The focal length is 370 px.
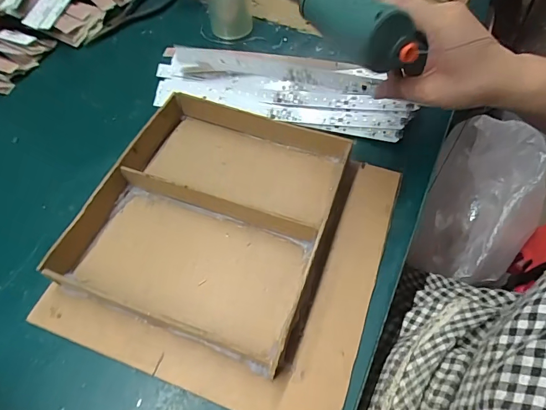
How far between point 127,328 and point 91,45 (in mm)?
404

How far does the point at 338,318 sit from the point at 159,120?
0.879ft

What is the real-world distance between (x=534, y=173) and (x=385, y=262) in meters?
0.535

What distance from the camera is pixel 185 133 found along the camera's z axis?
416mm

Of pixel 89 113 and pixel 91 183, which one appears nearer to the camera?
pixel 91 183

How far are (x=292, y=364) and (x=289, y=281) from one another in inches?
2.63

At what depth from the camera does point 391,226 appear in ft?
1.151

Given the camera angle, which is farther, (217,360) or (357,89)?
(357,89)

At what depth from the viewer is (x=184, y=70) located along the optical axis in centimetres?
45.7

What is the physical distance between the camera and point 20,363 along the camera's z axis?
0.290m

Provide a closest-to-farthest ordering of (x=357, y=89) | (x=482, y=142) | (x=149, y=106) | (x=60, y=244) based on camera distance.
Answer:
(x=60, y=244) → (x=357, y=89) → (x=149, y=106) → (x=482, y=142)

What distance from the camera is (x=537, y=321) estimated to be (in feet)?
0.702

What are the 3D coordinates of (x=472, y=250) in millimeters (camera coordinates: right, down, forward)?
(397, 90, 740)

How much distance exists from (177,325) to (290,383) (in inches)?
3.95

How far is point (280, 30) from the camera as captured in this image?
0.519 meters

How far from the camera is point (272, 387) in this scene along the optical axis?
27.6 centimetres

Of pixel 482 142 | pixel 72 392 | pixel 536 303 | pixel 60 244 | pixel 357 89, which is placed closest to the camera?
pixel 536 303

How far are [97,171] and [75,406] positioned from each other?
22.6 cm

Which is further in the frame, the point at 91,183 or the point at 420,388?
the point at 91,183

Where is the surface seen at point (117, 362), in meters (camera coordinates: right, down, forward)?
(-0.121, 0.122, 0.288)

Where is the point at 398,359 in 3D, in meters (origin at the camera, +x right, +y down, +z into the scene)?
(0.109, 0.135, 0.324)

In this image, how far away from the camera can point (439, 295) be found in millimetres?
404

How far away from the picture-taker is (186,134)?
41.5 cm
